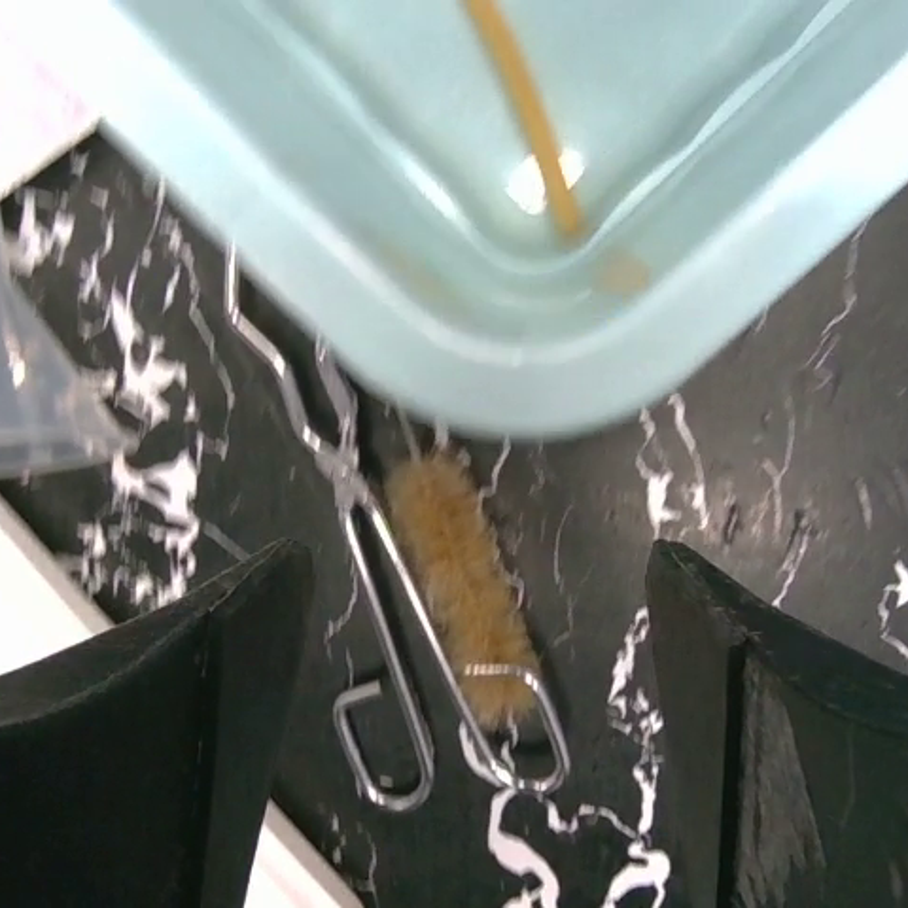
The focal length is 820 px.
(1) Measure how far the small brush at x=436, y=509 and the teal bin at x=753, y=114 are from each other. Report lengths in metres. Roughly is fine.
Solution: My estimate is 0.14 meters.
